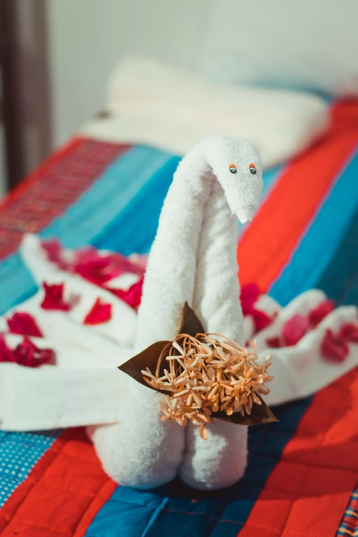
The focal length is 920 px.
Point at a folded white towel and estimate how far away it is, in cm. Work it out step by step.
Position in the image: (205, 111)
Edge pixels: (109, 101), (326, 124)
Apparent span = √((326 - 109)² + (124 - 101)²) = 218 px
Real span ≈ 43.7 cm
Depth = focal length · real span / apparent span = 920 · 43.7 / 218 = 184.4 cm
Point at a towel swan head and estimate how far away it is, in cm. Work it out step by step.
Position in the image: (236, 173)
Edge pixels: (222, 136), (251, 218)
Apparent span = √((251 - 222)² + (218 - 136)²) = 87 px
Real span ≈ 8.2 cm
Depth = focal length · real span / apparent span = 920 · 8.2 / 87 = 86.7 cm
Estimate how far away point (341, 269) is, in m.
1.386
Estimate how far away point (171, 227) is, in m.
0.907
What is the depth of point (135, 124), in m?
1.911
